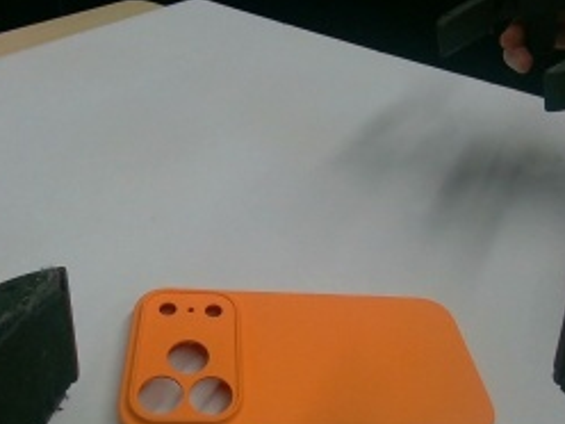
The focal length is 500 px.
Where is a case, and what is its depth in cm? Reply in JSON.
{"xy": [301, 365], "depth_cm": 20.7}
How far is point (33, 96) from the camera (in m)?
0.375
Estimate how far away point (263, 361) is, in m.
0.207
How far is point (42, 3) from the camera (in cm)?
222.0
